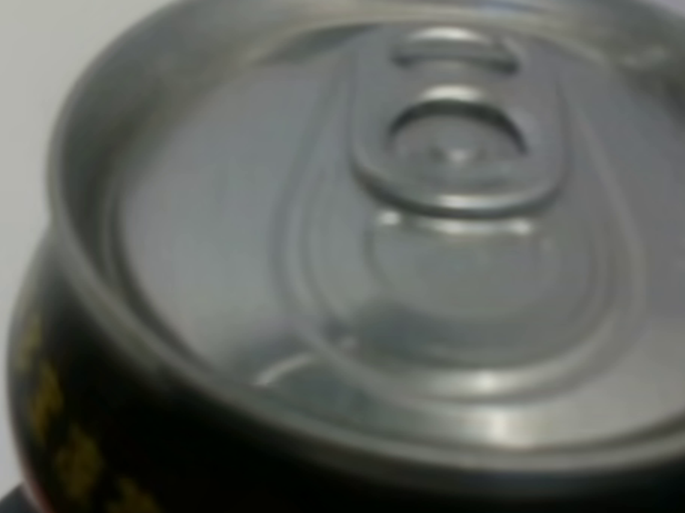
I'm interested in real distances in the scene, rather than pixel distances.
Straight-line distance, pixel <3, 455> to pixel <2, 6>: 28.8 cm.
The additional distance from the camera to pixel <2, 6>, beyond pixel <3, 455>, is 19.8 cm.
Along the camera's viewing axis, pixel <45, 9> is 49.2 cm out.
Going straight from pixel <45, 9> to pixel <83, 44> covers 4.0 cm.
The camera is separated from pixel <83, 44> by 47.2 cm.
